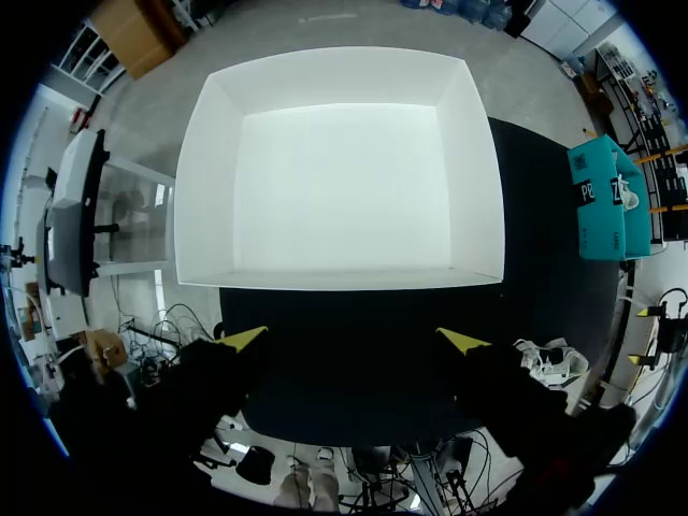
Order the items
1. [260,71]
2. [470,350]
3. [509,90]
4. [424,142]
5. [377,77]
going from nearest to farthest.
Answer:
[470,350]
[260,71]
[377,77]
[424,142]
[509,90]

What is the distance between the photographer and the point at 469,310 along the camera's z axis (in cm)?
35.2

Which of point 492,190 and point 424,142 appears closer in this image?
point 492,190

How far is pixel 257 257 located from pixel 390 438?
1.501 ft

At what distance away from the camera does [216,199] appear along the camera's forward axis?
0.979 feet

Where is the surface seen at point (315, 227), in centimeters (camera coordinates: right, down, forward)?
(-5.2, -4.0, 35.0)

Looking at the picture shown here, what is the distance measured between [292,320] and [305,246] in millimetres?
125

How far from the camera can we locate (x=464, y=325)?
1.155ft

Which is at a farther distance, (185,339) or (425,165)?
(185,339)

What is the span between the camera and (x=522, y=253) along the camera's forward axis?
349 millimetres

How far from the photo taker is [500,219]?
0.209 m

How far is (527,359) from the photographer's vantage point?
0.304 m

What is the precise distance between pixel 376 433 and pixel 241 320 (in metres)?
0.358

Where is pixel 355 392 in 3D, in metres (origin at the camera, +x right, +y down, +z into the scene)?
(0.011, 0.255, 0.357)

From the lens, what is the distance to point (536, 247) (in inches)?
13.70

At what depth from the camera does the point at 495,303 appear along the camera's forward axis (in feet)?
1.151

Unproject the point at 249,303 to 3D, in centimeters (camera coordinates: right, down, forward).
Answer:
(-17.0, 8.7, 35.6)

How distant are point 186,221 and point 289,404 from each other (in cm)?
37.1

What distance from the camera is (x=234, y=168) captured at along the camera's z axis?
13.52 inches

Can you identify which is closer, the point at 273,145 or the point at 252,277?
the point at 252,277

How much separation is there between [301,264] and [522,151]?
51.1 centimetres

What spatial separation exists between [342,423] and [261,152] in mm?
535

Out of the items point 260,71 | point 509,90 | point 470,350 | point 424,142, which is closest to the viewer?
point 470,350
